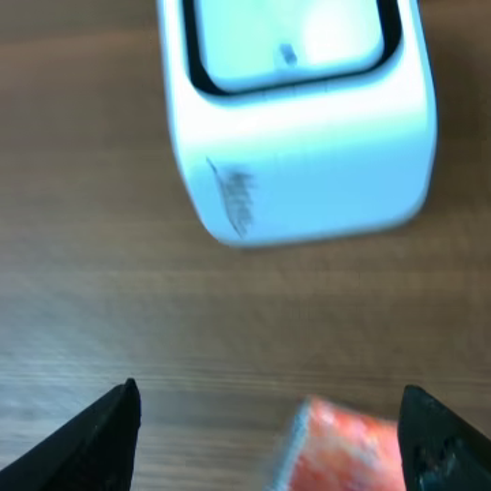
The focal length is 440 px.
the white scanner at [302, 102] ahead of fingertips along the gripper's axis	8.4 centimeters
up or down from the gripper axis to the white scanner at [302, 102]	Up
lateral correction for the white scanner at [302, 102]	Right: 1.1 centimeters
